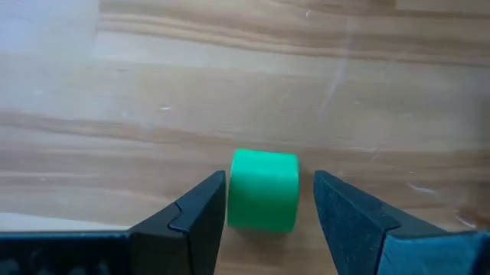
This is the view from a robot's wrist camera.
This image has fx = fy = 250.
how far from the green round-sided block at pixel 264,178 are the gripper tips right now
5mm
